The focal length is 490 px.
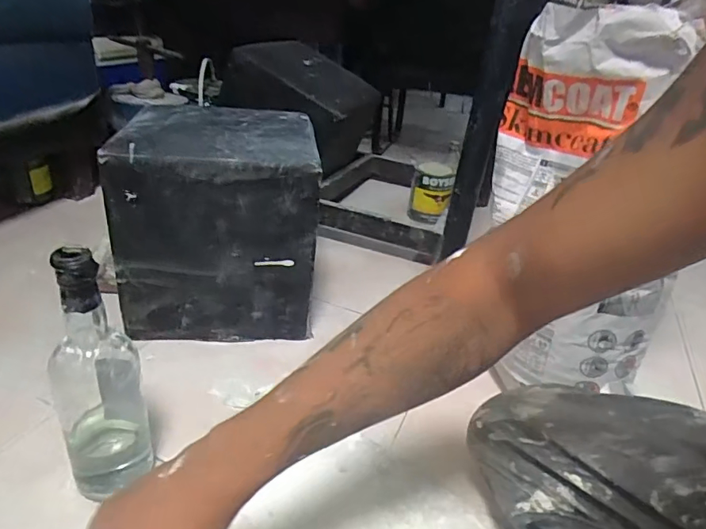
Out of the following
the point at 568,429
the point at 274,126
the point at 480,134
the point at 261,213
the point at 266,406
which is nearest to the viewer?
the point at 266,406

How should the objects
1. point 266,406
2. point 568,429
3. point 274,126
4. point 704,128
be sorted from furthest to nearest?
point 274,126, point 568,429, point 266,406, point 704,128

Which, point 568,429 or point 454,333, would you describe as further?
point 568,429

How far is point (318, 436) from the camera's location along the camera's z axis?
1.055 ft

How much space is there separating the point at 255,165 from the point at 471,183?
0.447m

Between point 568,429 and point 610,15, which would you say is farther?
point 610,15

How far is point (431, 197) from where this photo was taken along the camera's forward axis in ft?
3.980

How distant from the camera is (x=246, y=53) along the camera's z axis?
1.071 m

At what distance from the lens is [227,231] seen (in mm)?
676

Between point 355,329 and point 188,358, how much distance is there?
459 millimetres

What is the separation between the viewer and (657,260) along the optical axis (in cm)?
26.8

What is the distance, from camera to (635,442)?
0.404m

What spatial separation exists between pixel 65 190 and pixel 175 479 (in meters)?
1.096

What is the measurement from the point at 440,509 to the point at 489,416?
4.66 inches

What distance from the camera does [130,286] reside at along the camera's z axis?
0.698 m

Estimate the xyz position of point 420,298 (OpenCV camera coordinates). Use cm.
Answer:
(4.7, 2.4, 33.9)

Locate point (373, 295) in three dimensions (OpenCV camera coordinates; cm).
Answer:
(4.1, 6.2, 96.2)

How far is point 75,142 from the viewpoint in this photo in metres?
1.154

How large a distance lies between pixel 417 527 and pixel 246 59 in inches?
37.96

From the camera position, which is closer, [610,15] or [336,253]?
[610,15]

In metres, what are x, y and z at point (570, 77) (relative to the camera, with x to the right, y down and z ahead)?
(0.246, -0.213, 0.552)

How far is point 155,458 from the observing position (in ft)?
1.896

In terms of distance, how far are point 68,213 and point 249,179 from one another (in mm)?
721
